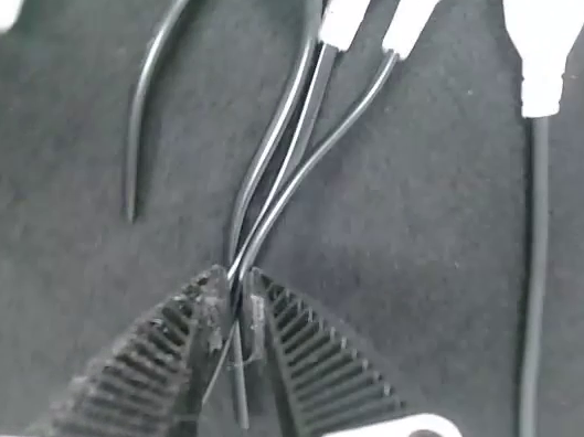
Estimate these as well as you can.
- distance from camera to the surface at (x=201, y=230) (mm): 148
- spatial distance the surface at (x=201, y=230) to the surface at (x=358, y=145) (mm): 53
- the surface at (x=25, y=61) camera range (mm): 130
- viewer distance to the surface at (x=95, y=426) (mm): 80
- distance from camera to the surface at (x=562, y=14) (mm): 137
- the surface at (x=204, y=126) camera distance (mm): 140
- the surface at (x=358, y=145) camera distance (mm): 148
